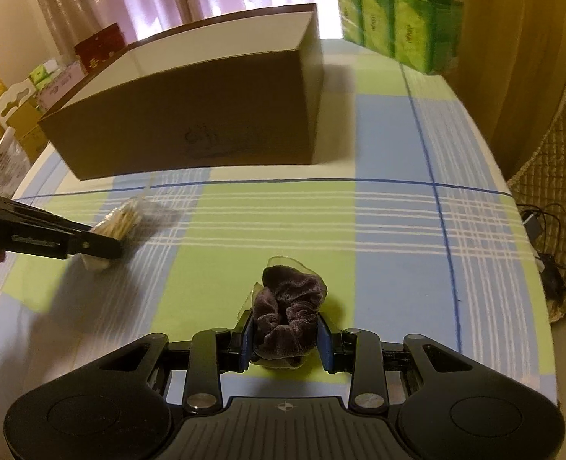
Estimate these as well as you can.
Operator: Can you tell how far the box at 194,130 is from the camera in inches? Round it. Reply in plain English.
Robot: I'd estimate 10in.
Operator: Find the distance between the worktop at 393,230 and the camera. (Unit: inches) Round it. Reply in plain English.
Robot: Approximately 9in.
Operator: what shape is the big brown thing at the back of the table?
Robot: it's a rectangular box shape with straight edges and corners.
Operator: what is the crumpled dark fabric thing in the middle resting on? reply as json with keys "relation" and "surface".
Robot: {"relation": "on", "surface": "table"}
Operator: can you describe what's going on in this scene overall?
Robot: a gripper's black fingers reach in from the bottom of the view, around a bunched-up dark brown fabric item on a table with green, white and blue stripes. a large brown box sits toward the back, and another black gripper comes in from the left by a small pale, see-through item. some colourful clutter is visible in the background.
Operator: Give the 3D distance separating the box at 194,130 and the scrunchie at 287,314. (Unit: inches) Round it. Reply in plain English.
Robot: Best guess: 8in.
